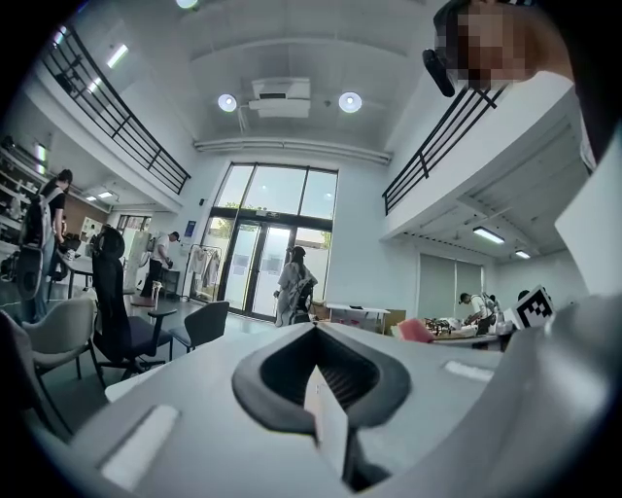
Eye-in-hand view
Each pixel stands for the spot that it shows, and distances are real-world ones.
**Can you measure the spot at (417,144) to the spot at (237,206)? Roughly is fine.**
4.4 meters

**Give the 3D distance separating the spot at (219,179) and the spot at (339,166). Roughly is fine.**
3.4 meters

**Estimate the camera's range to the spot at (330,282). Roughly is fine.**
3.0 meters

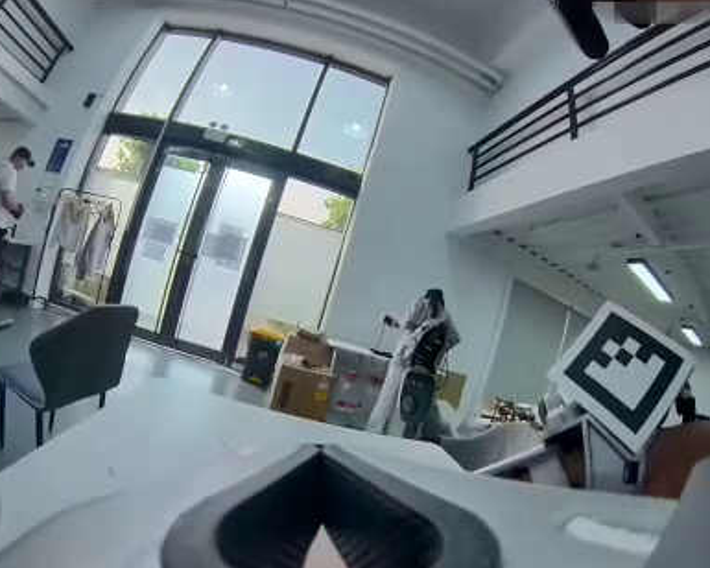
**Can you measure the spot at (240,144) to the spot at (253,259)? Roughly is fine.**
1.4 meters

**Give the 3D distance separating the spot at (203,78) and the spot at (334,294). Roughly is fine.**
3.2 meters

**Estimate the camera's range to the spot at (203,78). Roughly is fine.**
2.9 meters

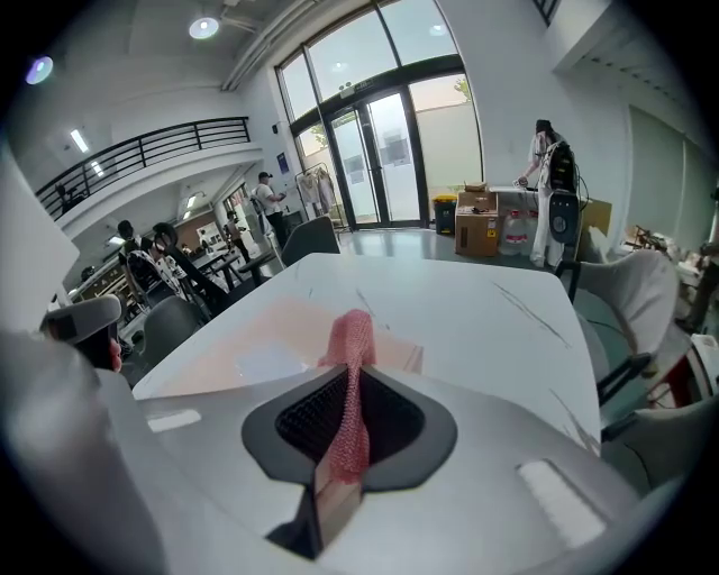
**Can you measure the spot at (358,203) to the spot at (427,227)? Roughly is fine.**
1.4 meters

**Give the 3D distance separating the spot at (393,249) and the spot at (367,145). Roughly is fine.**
1.8 meters

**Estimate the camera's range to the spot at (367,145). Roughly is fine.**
2.4 meters

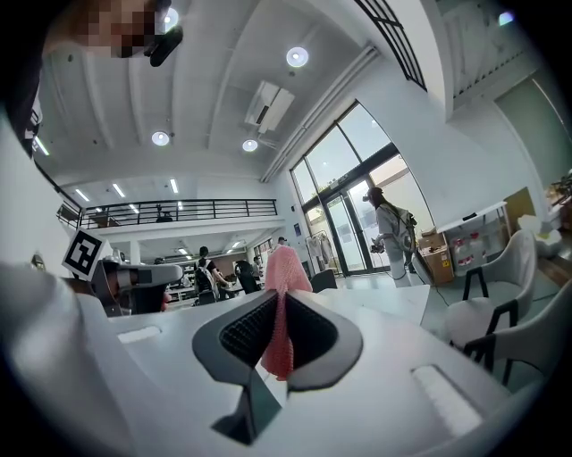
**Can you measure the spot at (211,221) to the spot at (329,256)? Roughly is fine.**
3.6 meters

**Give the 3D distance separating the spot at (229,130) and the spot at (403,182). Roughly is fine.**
5.2 meters

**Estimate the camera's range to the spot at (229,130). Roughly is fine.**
3.9 meters

